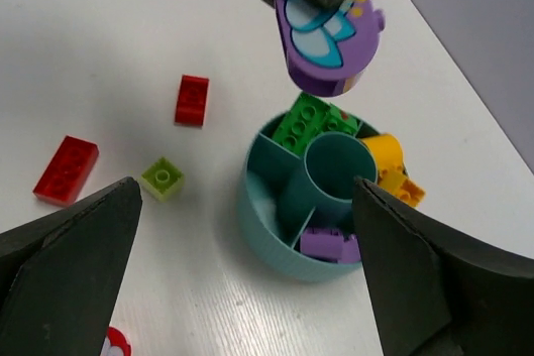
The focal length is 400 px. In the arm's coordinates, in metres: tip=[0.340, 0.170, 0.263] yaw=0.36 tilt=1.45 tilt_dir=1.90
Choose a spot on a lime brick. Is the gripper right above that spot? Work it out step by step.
Lime brick: at (163, 179)
Spot straight below the gripper: (196, 306)
Error right in the picture: about -0.045 m
Error up in the picture: about 0.116 m
Picture right, in the arm's axes = (cos(yaw), sin(yaw)) = (cos(0.36), sin(0.36)) = (0.936, 0.352)
Picture up, in the arm's axes = (-sin(yaw), cos(yaw)) = (-0.352, 0.936)
Move = error right * picture right + error up * picture up = -0.045 * (0.936, 0.352) + 0.116 * (-0.352, 0.936) = (-0.083, 0.093) m
Target = tip + move = (0.340, 0.170) + (-0.083, 0.093) = (0.257, 0.263) m
Length of the move = sqrt((-0.083)^2 + 0.093^2) = 0.125 m
Lined up (within 0.02 m)? 0.125 >= 0.02, so no
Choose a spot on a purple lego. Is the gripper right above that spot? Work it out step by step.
Purple lego: at (328, 44)
Spot straight below the gripper: (196, 306)
Error right in the picture: about 0.029 m
Error up in the picture: about 0.059 m
Picture right, in the arm's axes = (cos(yaw), sin(yaw)) = (cos(0.36), sin(0.36)) = (0.936, 0.352)
Picture up, in the arm's axes = (-sin(yaw), cos(yaw)) = (-0.352, 0.936)
Move = error right * picture right + error up * picture up = 0.029 * (0.936, 0.352) + 0.059 * (-0.352, 0.936) = (0.006, 0.065) m
Target = tip + move = (0.340, 0.170) + (0.006, 0.065) = (0.346, 0.235) m
Length of the move = sqrt(0.006^2 + 0.065^2) = 0.065 m
Lined up (within 0.02 m)? 0.065 >= 0.02, so no
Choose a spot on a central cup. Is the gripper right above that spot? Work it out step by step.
Central cup: at (344, 150)
Spot straight below the gripper: (196, 306)
Error right in the picture: about 0.109 m
Error up in the picture: about 0.113 m
Picture right, in the arm's axes = (cos(yaw), sin(yaw)) = (cos(0.36), sin(0.36)) = (0.936, 0.352)
Picture up, in the arm's axes = (-sin(yaw), cos(yaw)) = (-0.352, 0.936)
Move = error right * picture right + error up * picture up = 0.109 * (0.936, 0.352) + 0.113 * (-0.352, 0.936) = (0.062, 0.144) m
Target = tip + move = (0.340, 0.170) + (0.062, 0.144) = (0.402, 0.314) m
Length of the move = sqrt(0.062^2 + 0.144^2) = 0.157 m
Lined up (within 0.02 m)? 0.157 >= 0.02, so no
